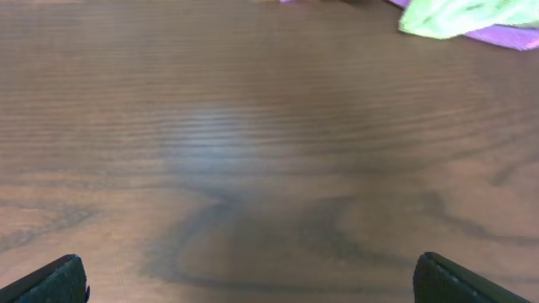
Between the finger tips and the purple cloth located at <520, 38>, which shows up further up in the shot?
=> The purple cloth located at <520, 38>
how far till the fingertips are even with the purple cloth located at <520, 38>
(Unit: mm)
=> 228 mm
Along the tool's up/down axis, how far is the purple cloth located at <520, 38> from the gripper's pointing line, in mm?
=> Up 44 mm
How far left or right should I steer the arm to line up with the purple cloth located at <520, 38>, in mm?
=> Right 231 mm
